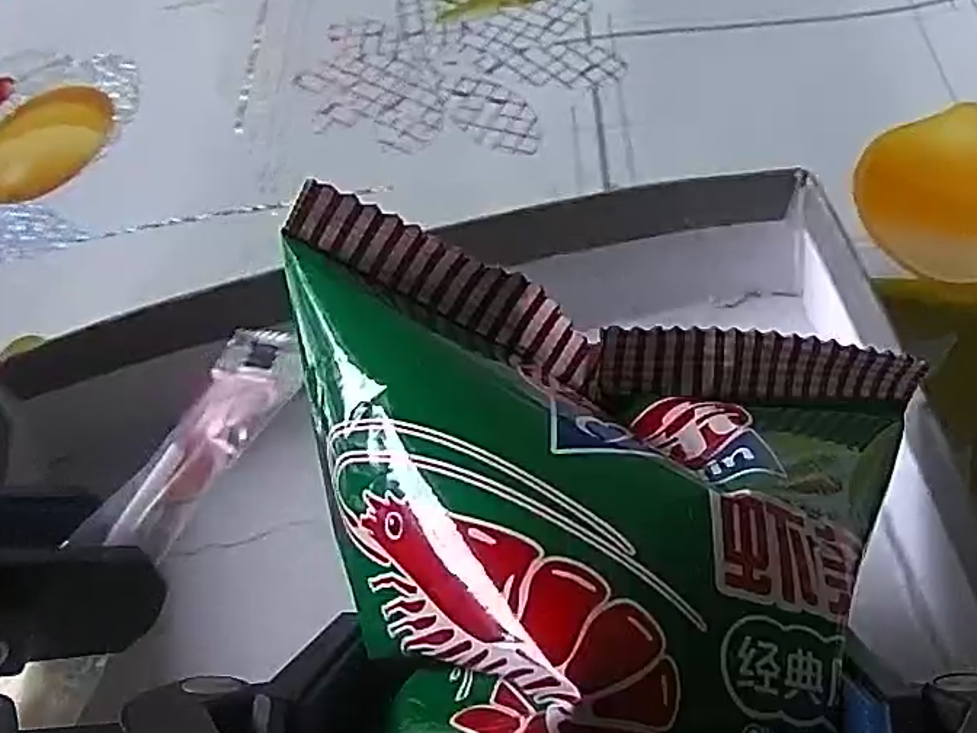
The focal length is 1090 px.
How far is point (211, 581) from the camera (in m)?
0.217
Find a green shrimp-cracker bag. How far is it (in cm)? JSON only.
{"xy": [605, 543], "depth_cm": 10.7}
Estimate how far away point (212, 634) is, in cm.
21.1
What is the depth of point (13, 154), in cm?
31.1
